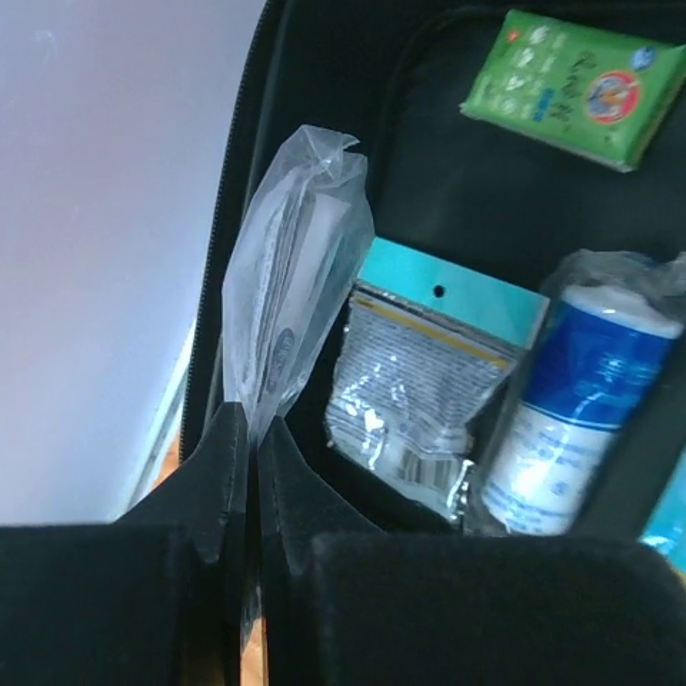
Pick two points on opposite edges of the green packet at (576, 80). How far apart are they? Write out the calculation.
Physical span ~ 5.8 cm
Edges: (490, 50), (667, 113)
Span in the image = sqrt((667 - 490)**2 + (113 - 50)**2) = 188 px
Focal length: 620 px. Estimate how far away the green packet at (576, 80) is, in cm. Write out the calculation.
Distance from the camera = focal length * physical span / span in the image = 620 * 5.8 / 188 = 19.1 cm
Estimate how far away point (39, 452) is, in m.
0.383
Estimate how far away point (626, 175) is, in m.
0.199
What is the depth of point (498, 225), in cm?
22.7
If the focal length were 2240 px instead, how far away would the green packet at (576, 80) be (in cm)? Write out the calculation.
Distance from the camera = focal length * physical span / span in the image = 2240 * 5.8 / 188 = 69.1 cm
